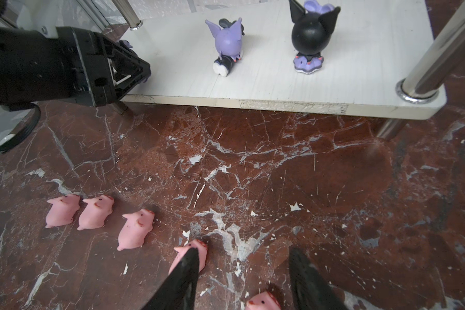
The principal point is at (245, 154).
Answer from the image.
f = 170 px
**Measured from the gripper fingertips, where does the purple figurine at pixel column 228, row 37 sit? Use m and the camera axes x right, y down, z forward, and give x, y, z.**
(-0.017, -0.185, 0.115)

